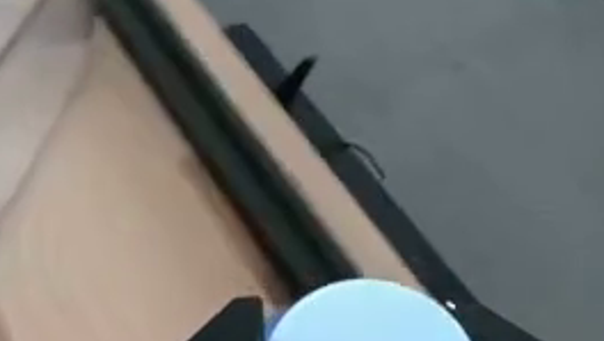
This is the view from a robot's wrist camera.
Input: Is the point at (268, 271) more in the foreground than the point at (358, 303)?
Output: no
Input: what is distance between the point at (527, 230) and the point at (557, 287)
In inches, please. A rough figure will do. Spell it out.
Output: five inches
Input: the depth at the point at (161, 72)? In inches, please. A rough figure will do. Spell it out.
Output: thirteen inches
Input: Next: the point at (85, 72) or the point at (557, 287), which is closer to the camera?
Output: the point at (85, 72)
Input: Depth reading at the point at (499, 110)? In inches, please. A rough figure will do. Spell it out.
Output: sixty-one inches
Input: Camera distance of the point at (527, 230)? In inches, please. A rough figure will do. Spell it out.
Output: fifty-four inches
